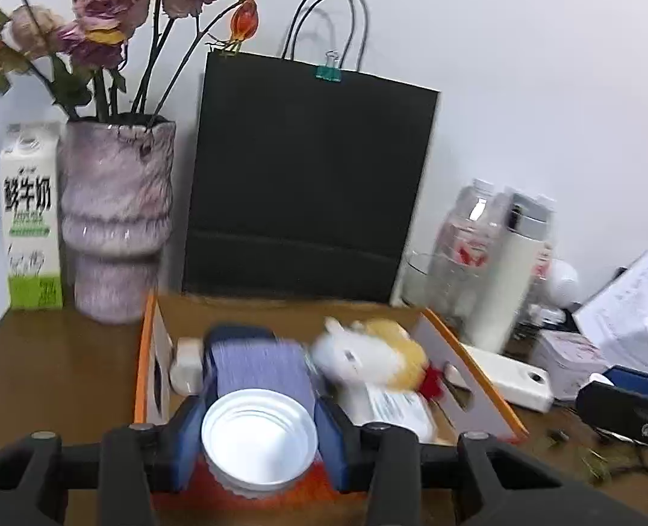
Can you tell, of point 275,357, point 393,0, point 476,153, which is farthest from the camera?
point 476,153

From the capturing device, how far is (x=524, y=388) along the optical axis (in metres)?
0.504

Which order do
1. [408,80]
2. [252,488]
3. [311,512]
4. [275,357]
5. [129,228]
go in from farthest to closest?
1. [408,80]
2. [129,228]
3. [275,357]
4. [311,512]
5. [252,488]

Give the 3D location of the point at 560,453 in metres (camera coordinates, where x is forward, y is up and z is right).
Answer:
(0.438, -0.212, 0.284)

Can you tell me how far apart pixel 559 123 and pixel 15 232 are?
0.776 metres

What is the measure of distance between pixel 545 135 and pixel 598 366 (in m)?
0.349

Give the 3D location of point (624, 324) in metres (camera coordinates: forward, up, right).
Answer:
(0.706, -0.101, 0.573)

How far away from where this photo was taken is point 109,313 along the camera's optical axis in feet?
1.613

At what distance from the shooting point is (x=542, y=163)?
0.640 meters

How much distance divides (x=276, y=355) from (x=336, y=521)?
15.8 centimetres

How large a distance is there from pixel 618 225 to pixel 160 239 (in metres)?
0.778

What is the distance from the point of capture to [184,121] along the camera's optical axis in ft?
1.722

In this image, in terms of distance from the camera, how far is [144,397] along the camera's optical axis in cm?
30.6

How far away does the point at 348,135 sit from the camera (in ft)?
1.559

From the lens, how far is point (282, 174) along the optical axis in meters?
0.478

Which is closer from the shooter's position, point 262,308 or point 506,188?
point 262,308

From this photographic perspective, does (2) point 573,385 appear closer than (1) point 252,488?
No

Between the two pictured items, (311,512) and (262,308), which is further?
(262,308)

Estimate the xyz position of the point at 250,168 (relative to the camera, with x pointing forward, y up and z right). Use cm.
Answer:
(46.7, 10.1, -7.7)

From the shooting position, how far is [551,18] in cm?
54.5

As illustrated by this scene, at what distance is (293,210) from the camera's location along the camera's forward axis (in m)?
0.495

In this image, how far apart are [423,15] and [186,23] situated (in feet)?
0.993

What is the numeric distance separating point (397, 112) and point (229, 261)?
9.89 inches
